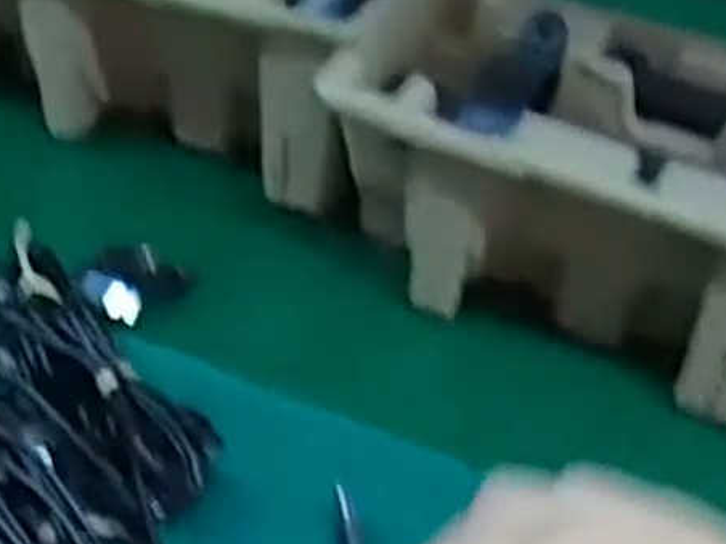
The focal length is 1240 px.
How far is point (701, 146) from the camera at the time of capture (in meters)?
0.57

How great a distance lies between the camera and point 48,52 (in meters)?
0.62

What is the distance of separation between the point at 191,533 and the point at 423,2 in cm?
28.2

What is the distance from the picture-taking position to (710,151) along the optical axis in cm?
56.9

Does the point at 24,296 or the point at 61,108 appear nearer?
the point at 24,296

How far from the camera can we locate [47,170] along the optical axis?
0.66m

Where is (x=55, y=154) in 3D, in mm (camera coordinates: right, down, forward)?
(-168, -64, 672)

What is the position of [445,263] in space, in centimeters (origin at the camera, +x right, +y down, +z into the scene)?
(3.6, -0.4, 55.0)

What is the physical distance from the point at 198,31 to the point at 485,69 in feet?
0.46

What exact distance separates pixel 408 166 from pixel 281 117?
7.9 cm

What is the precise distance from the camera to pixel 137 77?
0.63 metres

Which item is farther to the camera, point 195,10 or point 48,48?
point 48,48

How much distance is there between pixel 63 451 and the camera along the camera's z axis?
42.8 cm

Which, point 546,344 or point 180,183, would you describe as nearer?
point 546,344

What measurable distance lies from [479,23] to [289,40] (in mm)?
105

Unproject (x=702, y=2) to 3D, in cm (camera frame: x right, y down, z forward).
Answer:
(24.3, -19.4, 89.9)

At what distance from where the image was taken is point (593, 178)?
49.2 centimetres

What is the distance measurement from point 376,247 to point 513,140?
4.96 inches

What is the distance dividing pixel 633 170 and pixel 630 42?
0.367 ft

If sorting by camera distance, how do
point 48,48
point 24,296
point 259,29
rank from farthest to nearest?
point 48,48 → point 259,29 → point 24,296

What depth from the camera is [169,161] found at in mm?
664

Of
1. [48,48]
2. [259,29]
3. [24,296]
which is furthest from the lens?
[48,48]

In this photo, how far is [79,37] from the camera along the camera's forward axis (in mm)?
610
